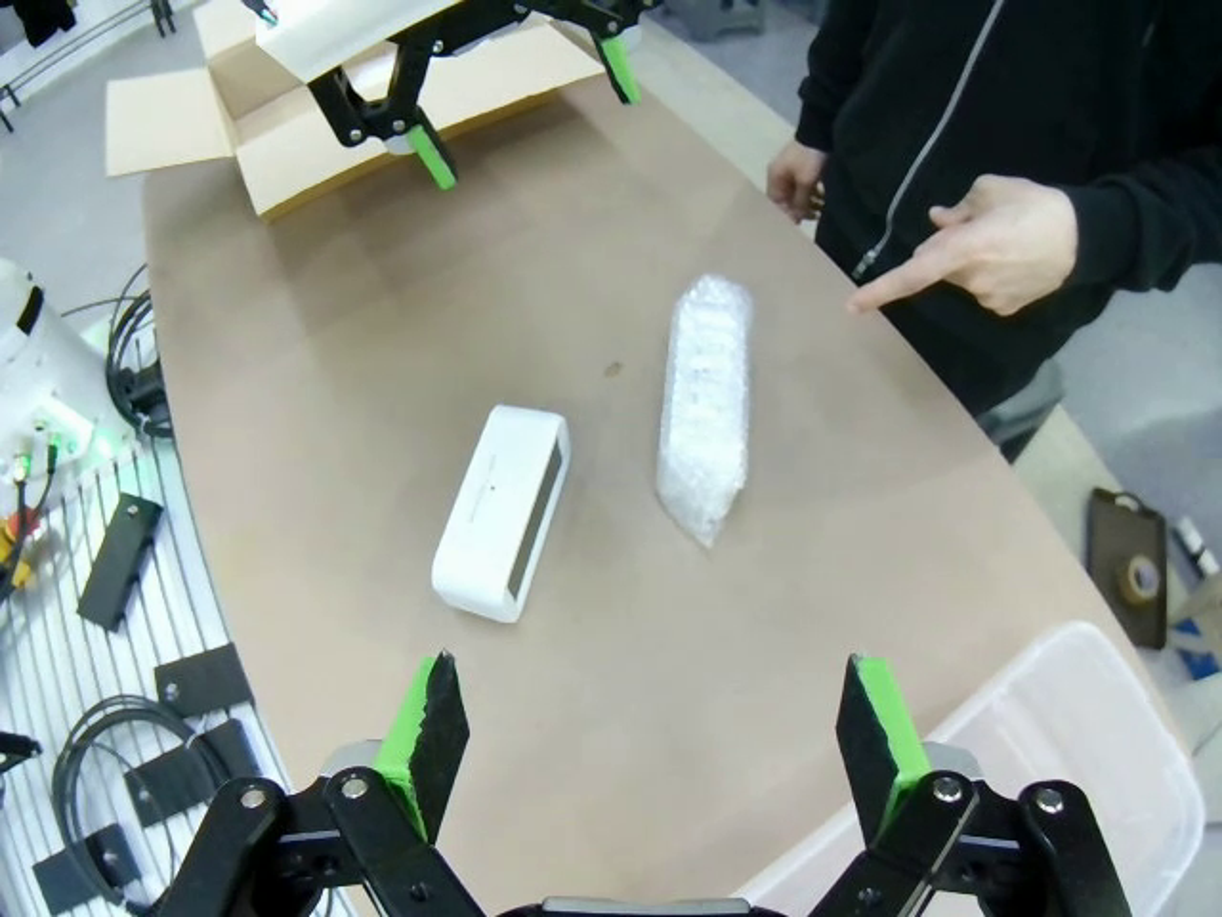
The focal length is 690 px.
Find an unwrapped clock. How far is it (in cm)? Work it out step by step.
Location: (501, 509)
Opposite edges: (469, 613), (536, 410)
Span in pixels = √((536 - 469)² + (613 - 410)²) = 214 px
Physical span ≈ 13.8 cm
Depth = focal length · physical span / span in pixels = 690 · 13.8 / 214 = 44.5 cm
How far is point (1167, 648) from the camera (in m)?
1.33
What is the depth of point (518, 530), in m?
0.42
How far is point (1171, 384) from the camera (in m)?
1.72
